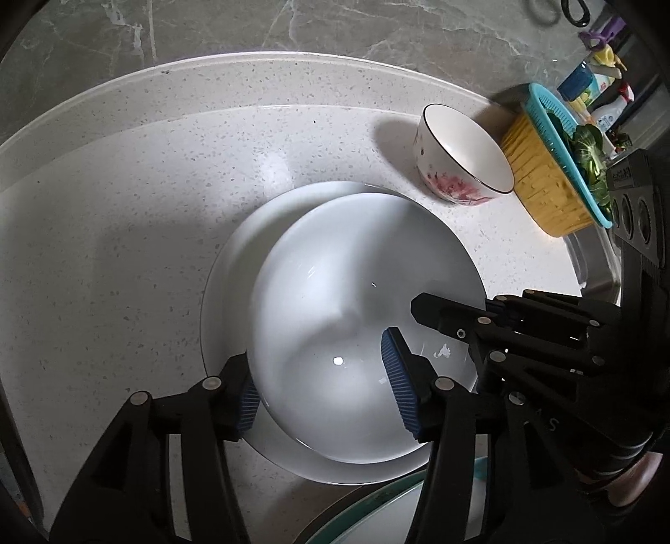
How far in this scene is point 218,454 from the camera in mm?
47

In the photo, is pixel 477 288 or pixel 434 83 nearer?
pixel 477 288

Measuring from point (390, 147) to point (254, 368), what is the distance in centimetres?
21.5

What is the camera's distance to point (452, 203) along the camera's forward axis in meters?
0.21

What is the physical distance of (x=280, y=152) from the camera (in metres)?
0.18

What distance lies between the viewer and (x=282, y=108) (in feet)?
0.64

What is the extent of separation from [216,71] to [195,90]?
0.02 meters

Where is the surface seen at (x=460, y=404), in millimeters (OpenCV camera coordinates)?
(39, 41, 63)

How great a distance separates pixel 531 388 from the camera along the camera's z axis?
0.215 feet

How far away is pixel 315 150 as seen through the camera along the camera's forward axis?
190mm

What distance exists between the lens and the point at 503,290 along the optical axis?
19.7 cm

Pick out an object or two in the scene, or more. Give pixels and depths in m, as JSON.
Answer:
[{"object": "white bowl", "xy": [360, 293], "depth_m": 0.149}]

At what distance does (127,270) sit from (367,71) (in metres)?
0.25

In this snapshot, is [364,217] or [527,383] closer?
[527,383]

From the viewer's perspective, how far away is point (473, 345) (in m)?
0.10

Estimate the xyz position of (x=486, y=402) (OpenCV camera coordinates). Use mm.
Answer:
(52, 44, 66)

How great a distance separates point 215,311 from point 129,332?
0.07m

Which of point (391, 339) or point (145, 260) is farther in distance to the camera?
point (145, 260)
